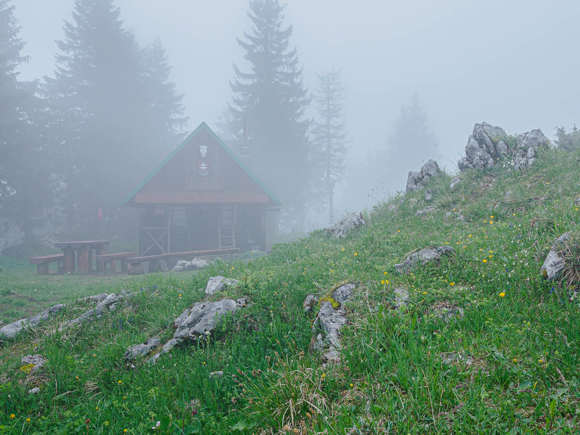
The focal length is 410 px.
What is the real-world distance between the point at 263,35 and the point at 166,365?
37.0m

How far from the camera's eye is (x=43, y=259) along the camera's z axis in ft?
64.1

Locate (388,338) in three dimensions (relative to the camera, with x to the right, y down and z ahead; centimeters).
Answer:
(102, 122, 402)

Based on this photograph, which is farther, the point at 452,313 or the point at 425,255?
the point at 425,255

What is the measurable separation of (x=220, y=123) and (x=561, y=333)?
173ft

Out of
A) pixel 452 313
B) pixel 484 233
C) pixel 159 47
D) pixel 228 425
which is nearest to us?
pixel 228 425

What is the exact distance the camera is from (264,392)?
3.72 m

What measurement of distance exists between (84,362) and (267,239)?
27.3 metres

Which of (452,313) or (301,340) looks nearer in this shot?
(452,313)

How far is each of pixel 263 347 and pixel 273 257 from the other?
20.2ft

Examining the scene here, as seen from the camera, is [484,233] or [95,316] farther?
[95,316]

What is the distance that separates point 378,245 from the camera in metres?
8.46

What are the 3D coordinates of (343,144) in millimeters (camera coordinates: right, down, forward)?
(6326, -8337, 45557)

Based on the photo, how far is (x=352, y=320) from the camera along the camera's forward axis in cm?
472

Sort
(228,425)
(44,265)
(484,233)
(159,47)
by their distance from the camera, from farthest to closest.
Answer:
1. (159,47)
2. (44,265)
3. (484,233)
4. (228,425)

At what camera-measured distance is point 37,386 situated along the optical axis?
5750 mm

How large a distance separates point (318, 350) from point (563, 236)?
129 inches

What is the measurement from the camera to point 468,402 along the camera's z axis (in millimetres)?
2694

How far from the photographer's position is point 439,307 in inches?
180

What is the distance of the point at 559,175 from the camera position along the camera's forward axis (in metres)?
8.91

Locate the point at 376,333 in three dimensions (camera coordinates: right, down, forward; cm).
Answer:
(91, 119, 410)

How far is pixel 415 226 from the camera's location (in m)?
9.55

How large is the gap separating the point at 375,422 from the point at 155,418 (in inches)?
89.8
